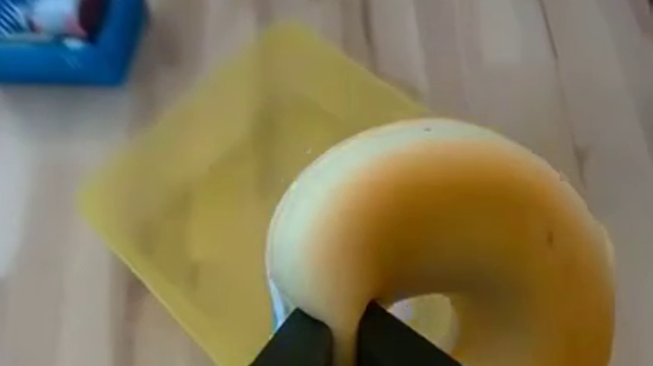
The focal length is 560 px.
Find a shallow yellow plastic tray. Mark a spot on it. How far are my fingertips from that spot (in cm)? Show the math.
Where the fingertips would meet: at (339, 318), depth ≈ 11.0 cm
Shallow yellow plastic tray: at (177, 204), depth ≈ 39.9 cm
Ahead = object depth - fingertip depth = 39.9 - 11.0 = 28.9 cm
Right of the fingertips ≈ -8.9 cm
Down from the fingertips ≈ -3.1 cm
Straight-line distance = sqrt(ahead^2 + right^2 + down^2) = sqrt(28.9^2 + (-8.9)^2 + (-3.1)^2) = 30.4 cm
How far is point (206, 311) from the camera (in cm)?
36.1
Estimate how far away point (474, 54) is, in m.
0.415
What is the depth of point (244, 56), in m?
0.371
